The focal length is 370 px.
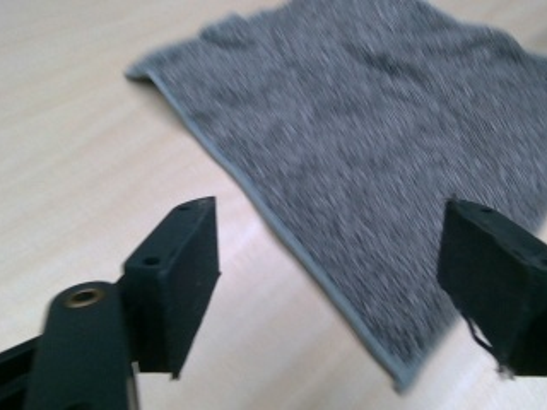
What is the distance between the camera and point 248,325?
17.1 cm

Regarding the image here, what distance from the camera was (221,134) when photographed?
0.801 feet

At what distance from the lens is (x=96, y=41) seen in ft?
1.03

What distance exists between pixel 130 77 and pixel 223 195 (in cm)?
13.7

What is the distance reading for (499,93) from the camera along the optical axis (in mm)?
259

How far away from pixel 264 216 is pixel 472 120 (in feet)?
0.52

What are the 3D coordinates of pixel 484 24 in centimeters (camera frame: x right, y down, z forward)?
(18.7, -16.0, 31.5)

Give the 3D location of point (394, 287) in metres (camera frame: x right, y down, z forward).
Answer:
(0.059, 0.041, 0.178)

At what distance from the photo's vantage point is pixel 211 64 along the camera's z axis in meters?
0.29

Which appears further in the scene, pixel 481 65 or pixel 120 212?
pixel 481 65

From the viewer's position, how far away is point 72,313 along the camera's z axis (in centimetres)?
6.6

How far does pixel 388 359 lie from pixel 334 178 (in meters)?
0.10

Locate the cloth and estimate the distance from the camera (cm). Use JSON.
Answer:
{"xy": [378, 146], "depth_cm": 23.3}

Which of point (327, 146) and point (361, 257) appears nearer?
point (361, 257)

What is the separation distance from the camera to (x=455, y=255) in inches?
3.52

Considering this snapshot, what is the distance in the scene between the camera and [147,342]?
0.07 meters

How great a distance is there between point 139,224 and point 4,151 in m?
0.11

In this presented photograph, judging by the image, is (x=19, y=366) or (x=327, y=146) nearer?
(x=19, y=366)
